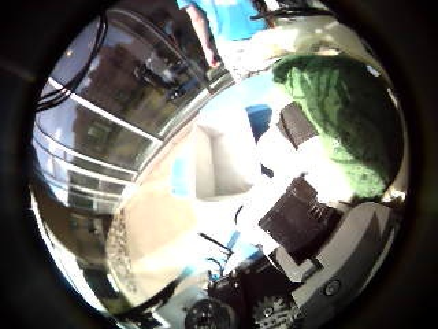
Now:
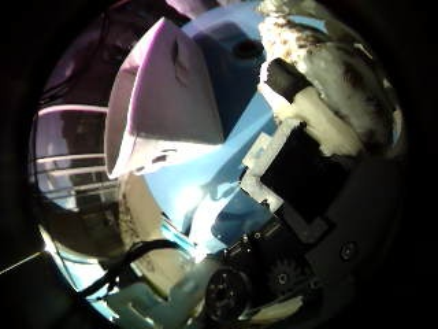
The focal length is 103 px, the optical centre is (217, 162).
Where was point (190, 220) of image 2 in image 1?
[237, 235]
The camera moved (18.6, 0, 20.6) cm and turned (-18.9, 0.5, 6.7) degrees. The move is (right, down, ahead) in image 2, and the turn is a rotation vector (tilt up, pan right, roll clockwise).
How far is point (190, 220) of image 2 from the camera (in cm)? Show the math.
Same point in image 1: (237, 235)
Lens distortion: too large to triangulate
Depth by eye ≈ 26.3 cm
